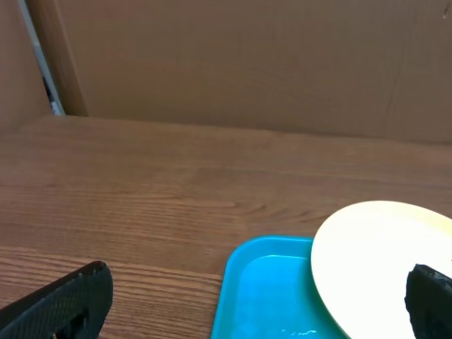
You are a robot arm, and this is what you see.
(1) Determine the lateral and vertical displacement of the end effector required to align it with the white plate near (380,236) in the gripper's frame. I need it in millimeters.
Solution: right by 133 mm and down by 139 mm
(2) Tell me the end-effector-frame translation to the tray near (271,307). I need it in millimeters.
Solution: right by 11 mm, down by 158 mm and forward by 120 mm
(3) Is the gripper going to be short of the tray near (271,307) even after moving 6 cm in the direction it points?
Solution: yes
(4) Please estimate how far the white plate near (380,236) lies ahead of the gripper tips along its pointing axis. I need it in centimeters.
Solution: 19.6 cm
